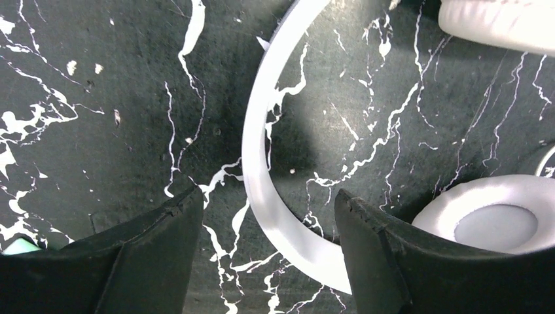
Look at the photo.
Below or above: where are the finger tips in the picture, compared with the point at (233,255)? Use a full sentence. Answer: In the picture, the finger tips are above the point at (233,255).
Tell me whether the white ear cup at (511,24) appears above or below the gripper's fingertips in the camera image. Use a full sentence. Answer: In the camera image, the white ear cup at (511,24) is above the gripper's fingertips.
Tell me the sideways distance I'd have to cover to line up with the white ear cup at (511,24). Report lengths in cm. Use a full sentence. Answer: Compared with the fingertips, the white ear cup at (511,24) sits off to the side by 7.5 centimeters to the right.
